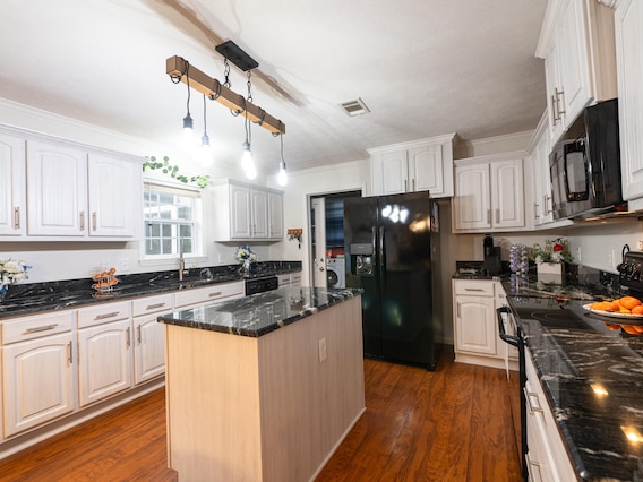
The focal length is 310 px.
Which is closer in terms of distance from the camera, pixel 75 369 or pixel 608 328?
pixel 608 328

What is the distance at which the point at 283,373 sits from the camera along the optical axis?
4.94ft

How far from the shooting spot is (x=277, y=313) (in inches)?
62.9

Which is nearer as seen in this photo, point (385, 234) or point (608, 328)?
point (608, 328)

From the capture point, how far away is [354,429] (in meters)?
2.18

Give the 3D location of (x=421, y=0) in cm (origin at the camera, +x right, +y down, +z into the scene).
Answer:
(50, -120, 154)

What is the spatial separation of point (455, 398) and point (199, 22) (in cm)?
317

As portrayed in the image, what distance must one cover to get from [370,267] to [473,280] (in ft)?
3.47

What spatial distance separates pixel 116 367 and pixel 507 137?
4.49m

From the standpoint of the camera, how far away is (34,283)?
257 centimetres

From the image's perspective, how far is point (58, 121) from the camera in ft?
9.04

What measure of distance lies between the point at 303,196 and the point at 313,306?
3293 mm

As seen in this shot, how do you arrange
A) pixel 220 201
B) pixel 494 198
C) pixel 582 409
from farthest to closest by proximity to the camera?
pixel 220 201, pixel 494 198, pixel 582 409

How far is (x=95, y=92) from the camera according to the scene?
7.65 ft

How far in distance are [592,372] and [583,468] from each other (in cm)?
49

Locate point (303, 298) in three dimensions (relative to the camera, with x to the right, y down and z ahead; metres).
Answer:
(-0.11, 0.37, 2.02)

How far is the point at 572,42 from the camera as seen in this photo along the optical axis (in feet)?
4.43

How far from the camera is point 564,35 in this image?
1460 mm

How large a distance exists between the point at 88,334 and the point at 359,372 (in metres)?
2.07

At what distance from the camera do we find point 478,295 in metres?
3.16

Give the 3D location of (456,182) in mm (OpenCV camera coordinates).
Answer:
(1525, -656, 3486)

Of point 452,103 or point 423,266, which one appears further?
point 423,266

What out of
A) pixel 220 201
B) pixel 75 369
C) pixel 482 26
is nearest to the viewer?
pixel 482 26
